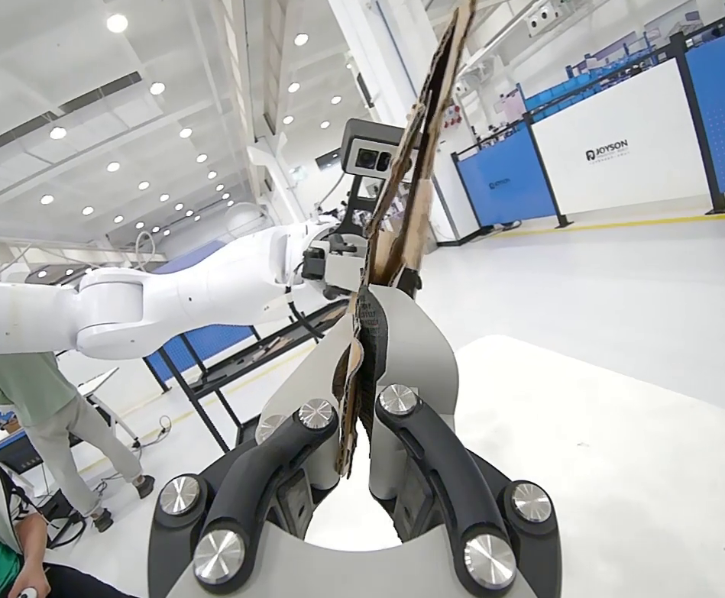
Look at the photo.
The spot at (111, 78): less than 200cm from camera? No
Work out which of the spot at (130, 240) and the spot at (666, 423) is closer to the camera. spot at (666, 423)
How far away from the viewer does the spot at (655, 144) sit? Use centimeters. Number only. 246
